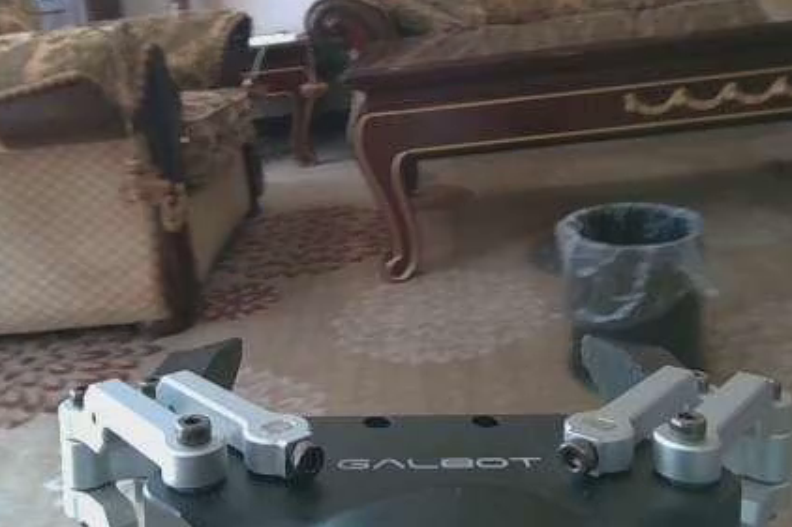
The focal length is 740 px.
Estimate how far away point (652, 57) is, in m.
1.593
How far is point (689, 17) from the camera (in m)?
1.856
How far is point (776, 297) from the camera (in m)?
1.454
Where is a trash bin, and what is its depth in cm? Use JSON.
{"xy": [633, 267], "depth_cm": 111.4}
